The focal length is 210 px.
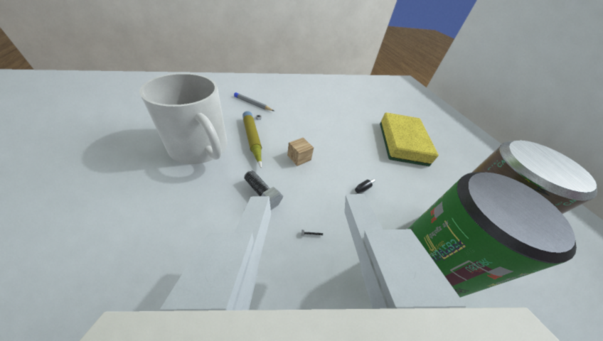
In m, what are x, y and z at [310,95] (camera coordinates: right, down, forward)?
(0.019, -0.164, 0.452)

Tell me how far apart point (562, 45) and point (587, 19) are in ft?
0.130

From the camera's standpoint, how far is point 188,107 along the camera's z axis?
0.224 meters

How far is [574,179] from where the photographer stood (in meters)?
0.157

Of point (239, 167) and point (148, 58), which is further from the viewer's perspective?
point (148, 58)

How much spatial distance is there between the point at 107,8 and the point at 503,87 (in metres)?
0.958

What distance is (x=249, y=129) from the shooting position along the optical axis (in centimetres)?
32.0

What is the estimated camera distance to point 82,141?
28.5cm

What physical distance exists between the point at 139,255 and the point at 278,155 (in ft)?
0.640

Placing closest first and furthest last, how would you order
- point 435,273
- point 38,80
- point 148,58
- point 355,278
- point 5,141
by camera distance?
point 435,273 → point 355,278 → point 5,141 → point 38,80 → point 148,58

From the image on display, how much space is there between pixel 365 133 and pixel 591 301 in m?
0.321

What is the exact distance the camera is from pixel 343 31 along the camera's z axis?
2.205 ft

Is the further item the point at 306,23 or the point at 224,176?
the point at 306,23

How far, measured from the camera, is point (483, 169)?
0.625ft

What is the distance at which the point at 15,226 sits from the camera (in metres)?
0.201

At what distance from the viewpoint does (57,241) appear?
196mm

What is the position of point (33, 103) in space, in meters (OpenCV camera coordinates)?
(-0.421, -0.106, 0.326)
